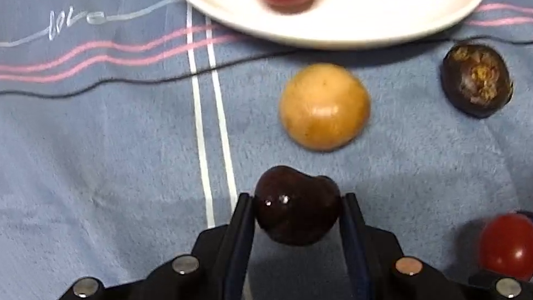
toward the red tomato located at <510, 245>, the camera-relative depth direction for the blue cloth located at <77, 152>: closer
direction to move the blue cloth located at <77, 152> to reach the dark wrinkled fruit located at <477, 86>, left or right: right
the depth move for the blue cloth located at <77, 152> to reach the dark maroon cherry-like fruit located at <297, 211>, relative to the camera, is closer
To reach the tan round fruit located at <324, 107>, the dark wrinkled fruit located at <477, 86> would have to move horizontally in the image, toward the left.
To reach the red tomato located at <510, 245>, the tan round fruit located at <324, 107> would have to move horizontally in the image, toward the right.
